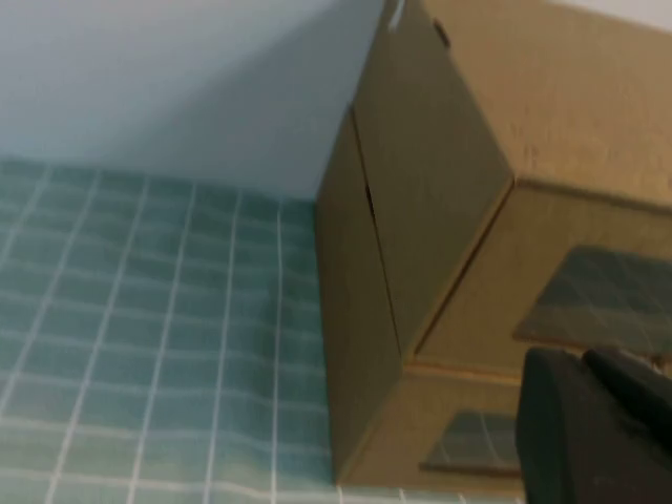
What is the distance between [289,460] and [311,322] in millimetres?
148

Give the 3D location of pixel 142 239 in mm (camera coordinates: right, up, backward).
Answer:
(-188, 18, -616)

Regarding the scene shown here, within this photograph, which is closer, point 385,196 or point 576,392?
point 576,392

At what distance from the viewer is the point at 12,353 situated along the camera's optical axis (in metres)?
0.479

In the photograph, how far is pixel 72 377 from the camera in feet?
1.559

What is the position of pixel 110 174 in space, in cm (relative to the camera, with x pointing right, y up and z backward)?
(-24.1, 8.9, -68.2)

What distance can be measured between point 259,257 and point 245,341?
11.8 centimetres

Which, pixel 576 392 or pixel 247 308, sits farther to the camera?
pixel 247 308

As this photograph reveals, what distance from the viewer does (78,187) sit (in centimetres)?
65.3

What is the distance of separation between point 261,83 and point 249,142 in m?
0.070

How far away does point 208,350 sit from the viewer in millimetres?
528

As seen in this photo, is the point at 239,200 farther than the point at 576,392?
Yes

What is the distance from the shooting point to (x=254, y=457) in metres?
0.460

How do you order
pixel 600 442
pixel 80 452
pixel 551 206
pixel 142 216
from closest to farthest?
pixel 600 442 < pixel 551 206 < pixel 80 452 < pixel 142 216

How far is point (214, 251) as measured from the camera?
628 mm

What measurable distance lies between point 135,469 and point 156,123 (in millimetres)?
369

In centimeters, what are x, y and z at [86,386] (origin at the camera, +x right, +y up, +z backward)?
(-18.4, -9.4, -47.1)

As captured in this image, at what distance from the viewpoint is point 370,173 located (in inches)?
20.79

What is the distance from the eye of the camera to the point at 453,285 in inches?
13.22

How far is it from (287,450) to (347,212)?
0.220 metres

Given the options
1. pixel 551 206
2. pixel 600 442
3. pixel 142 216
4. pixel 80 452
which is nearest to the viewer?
pixel 600 442

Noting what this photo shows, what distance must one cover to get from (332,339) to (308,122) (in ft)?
0.834

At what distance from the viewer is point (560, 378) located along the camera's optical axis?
0.334ft
